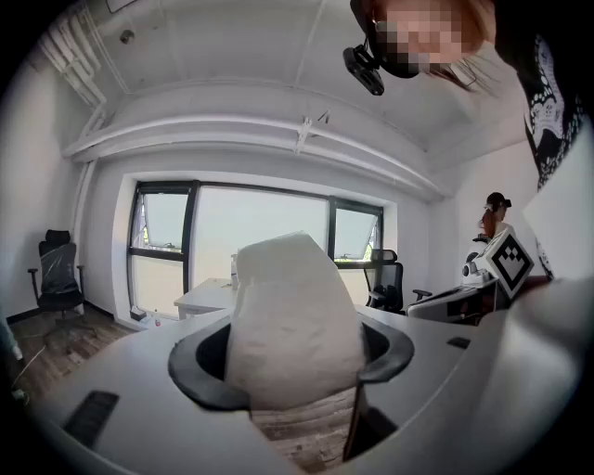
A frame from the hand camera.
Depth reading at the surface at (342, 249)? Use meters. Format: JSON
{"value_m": 2.01}
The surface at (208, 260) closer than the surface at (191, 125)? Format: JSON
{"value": false}
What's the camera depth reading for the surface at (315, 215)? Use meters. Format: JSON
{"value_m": 1.78}
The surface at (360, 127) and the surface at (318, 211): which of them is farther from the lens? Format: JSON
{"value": "surface at (318, 211)"}
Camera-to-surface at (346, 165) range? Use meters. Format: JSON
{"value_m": 1.39}
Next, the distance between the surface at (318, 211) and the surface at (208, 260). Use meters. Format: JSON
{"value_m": 1.48}
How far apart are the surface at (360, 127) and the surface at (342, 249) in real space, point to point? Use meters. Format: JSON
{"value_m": 1.55}
